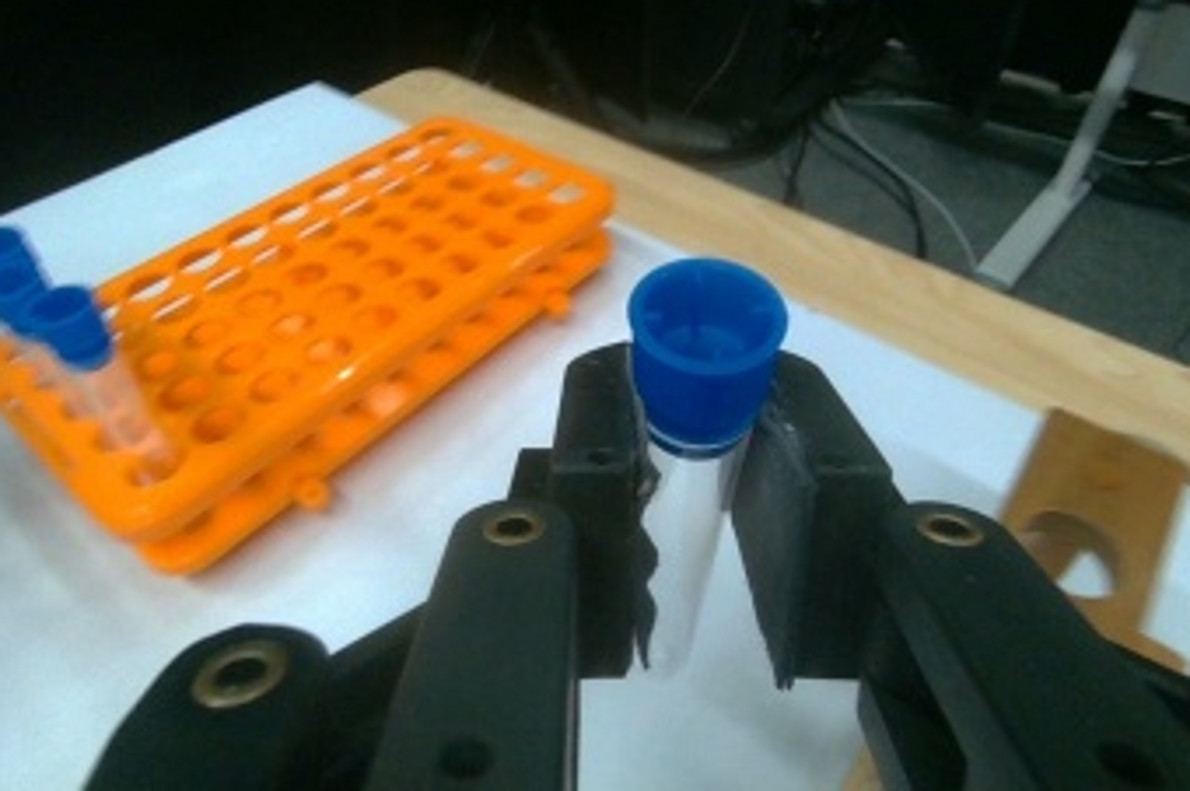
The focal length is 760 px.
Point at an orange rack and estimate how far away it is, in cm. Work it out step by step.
Location: (306, 320)
Edges: (56, 475), (610, 190)
Size in the image = sqrt((610 - 56)**2 + (475 - 190)**2) = 623 px
Physical size ~ 23.9 cm
Distance from the camera = focal length * physical size / size in the image = 760 * 23.9 / 623 = 29.2 cm
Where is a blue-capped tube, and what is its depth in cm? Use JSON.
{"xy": [68, 323], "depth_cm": 19.0}
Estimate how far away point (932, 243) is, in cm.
146.6
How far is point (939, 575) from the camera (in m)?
0.06
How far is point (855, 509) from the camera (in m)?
0.07
